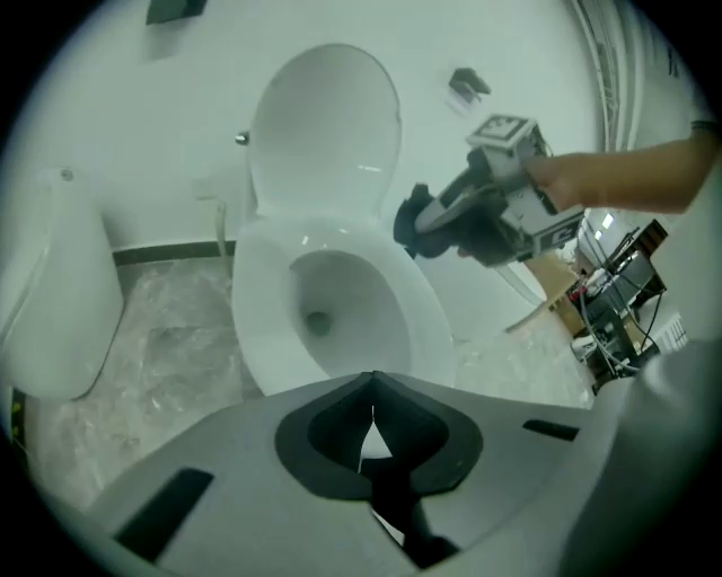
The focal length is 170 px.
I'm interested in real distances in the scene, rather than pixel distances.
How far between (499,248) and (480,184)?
73 millimetres

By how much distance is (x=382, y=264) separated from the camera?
1.259ft

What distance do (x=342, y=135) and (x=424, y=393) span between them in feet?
1.557

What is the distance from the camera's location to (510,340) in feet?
3.425

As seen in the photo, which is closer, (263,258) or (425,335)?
(263,258)

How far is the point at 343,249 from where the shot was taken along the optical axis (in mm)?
382

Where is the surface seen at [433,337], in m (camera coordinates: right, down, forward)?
(0.125, 0.092, 0.302)

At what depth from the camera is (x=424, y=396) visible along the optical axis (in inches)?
2.89

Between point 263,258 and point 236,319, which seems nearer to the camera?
point 236,319

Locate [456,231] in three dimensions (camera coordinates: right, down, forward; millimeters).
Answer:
(105, -67, 183)

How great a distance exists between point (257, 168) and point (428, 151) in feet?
2.590

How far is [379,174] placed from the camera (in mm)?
401

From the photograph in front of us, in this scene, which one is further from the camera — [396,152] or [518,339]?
[518,339]

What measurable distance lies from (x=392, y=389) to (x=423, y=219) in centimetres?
18.8

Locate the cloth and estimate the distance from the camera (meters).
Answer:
(414, 220), 0.210 meters

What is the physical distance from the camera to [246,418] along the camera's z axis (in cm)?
5.1

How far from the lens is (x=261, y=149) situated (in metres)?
0.257

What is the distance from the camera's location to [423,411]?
0.063 m
